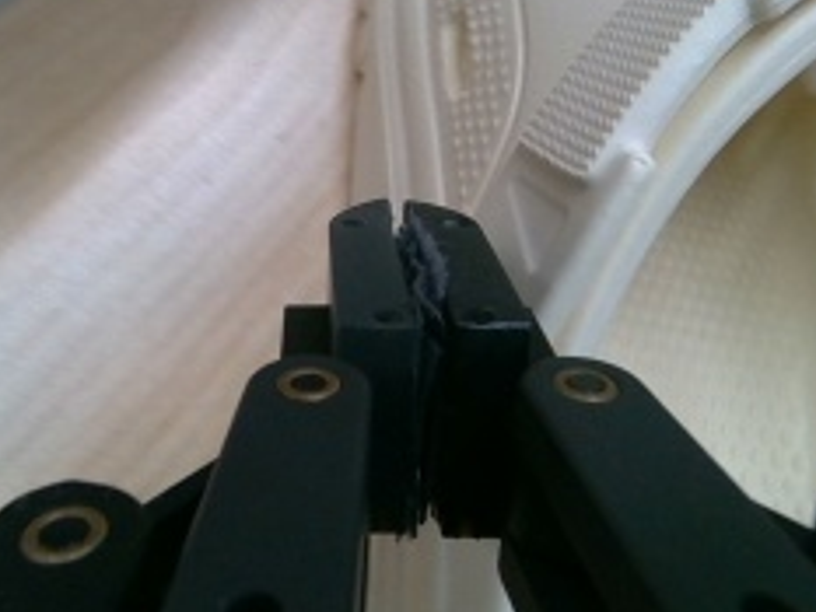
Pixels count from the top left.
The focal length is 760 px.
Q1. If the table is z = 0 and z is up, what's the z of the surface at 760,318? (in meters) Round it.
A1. ~0.00 m

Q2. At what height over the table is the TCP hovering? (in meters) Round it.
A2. ~0.05 m

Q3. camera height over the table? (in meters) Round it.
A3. ~0.15 m

